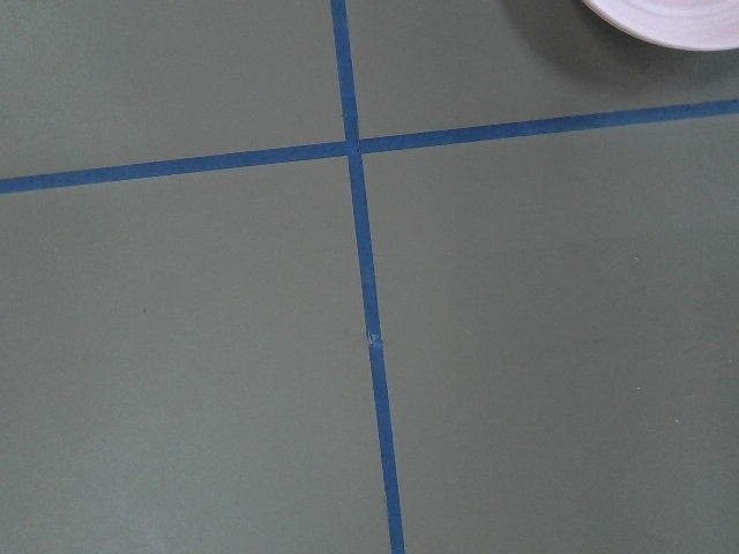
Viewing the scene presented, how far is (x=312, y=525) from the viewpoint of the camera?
1.292 ft

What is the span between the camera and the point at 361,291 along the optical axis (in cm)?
37.8

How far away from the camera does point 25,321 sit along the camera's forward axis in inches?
14.93

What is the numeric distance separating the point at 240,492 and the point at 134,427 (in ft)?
0.294

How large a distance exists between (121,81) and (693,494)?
19.71 inches

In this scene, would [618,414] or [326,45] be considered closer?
[326,45]

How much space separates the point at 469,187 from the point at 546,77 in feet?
0.293

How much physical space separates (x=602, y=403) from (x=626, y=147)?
0.181 m

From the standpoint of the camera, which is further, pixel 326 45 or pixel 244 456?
pixel 244 456

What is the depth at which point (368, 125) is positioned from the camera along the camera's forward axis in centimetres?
36.6

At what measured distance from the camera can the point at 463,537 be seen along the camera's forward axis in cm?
39.5

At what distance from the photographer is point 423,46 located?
0.361 meters

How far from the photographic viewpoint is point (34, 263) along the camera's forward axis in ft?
1.231

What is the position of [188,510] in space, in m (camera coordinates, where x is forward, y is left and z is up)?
(0.393, 0.133, -0.169)

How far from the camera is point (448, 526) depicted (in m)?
0.394

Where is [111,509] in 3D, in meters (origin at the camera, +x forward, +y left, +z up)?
(0.392, 0.189, -0.168)

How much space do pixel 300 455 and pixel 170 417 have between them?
0.098m

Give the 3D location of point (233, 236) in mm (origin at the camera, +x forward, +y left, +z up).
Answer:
(374, 95, 31)

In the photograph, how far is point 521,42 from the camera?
1.184 ft

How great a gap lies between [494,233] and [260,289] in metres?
0.168
